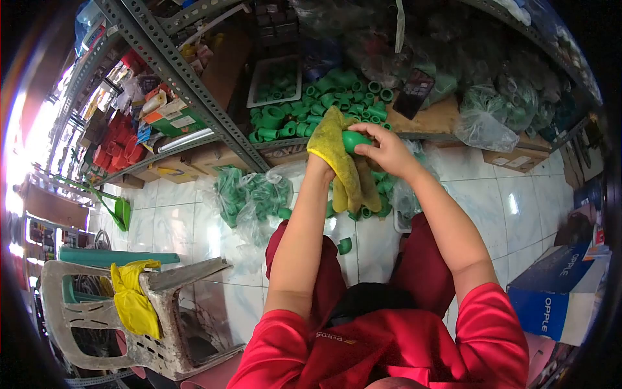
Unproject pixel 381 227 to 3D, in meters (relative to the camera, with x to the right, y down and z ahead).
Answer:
(0.278, 0.114, 0.789)

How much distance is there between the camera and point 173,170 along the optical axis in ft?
2.643

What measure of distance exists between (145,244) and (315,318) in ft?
4.120

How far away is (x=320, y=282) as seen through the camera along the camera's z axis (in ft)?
1.312

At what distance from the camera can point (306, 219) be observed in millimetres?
338

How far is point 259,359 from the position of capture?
178 millimetres

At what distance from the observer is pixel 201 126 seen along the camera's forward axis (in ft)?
1.852

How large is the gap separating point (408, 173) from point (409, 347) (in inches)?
10.50

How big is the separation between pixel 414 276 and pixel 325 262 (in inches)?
8.08

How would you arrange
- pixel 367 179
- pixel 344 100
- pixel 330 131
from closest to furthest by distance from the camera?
pixel 330 131, pixel 367 179, pixel 344 100

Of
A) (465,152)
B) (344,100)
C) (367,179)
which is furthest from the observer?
(465,152)

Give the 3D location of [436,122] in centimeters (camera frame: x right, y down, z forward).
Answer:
(43.0, -27.2, 57.1)

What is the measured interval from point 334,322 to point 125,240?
1.609 meters

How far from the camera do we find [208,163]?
2.649 feet

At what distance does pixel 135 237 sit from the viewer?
39.13 inches

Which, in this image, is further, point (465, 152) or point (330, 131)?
point (465, 152)

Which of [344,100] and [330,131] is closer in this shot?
[330,131]

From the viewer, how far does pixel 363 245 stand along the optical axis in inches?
30.80

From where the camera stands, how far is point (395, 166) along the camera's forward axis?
0.308 m

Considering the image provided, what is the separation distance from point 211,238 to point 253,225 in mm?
309

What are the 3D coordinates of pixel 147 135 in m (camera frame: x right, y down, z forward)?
(-0.628, -0.240, 0.524)

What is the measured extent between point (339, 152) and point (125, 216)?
161.8cm
